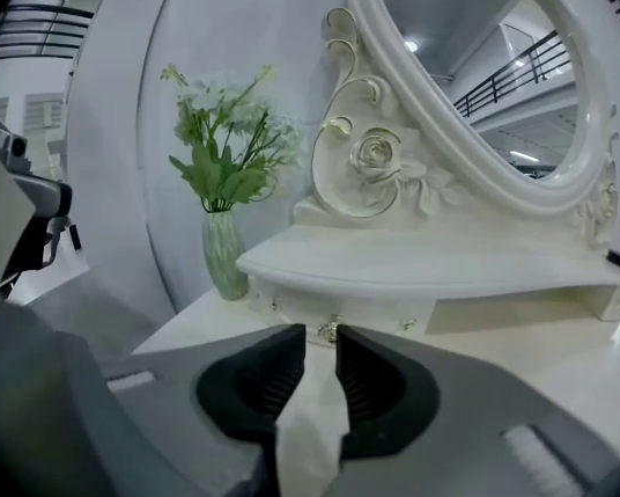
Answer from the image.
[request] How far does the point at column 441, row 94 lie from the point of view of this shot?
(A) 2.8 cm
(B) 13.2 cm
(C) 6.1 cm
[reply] B
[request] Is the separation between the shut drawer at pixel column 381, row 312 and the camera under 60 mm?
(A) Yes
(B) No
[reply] B
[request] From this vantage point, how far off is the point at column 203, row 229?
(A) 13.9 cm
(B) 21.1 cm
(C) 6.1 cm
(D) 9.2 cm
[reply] B
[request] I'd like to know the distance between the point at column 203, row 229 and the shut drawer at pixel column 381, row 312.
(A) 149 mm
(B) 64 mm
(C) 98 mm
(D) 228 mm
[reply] D
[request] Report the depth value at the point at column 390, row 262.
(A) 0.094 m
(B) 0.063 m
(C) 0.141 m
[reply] C
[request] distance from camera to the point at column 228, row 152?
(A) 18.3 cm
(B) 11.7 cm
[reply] A
